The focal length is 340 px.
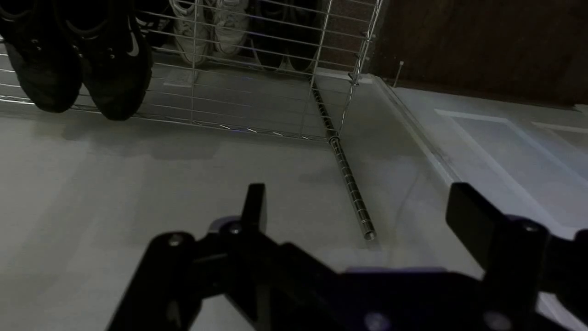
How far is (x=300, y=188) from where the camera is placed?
2.214 ft

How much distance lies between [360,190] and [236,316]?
1.214ft

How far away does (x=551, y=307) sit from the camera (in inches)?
20.78

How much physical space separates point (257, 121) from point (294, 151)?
0.493ft

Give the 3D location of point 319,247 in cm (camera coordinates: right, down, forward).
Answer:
(3.9, 13.3, 55.5)

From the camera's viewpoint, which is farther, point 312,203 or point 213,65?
point 213,65

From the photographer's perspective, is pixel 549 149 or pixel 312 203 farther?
pixel 549 149

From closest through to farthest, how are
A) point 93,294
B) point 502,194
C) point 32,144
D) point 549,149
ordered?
point 93,294
point 32,144
point 502,194
point 549,149

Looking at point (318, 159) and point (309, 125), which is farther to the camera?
point (309, 125)

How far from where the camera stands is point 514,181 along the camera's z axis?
850 millimetres

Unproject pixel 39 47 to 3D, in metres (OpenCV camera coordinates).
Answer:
(-0.415, -0.193, 0.545)

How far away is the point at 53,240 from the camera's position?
480 mm

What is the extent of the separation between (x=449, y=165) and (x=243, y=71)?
0.708 m

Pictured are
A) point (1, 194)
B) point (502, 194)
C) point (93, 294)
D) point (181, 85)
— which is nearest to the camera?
point (93, 294)

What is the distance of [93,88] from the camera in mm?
608

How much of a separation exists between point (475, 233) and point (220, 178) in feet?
1.858

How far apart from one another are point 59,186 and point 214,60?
2.295 ft

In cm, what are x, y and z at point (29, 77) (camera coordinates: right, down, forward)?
(-45.7, -15.3, 57.9)

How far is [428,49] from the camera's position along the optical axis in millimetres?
1313

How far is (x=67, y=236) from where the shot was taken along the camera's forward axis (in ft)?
1.610

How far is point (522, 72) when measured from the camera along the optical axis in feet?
4.635

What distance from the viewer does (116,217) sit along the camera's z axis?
53.3 cm

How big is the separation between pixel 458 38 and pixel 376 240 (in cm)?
106.8
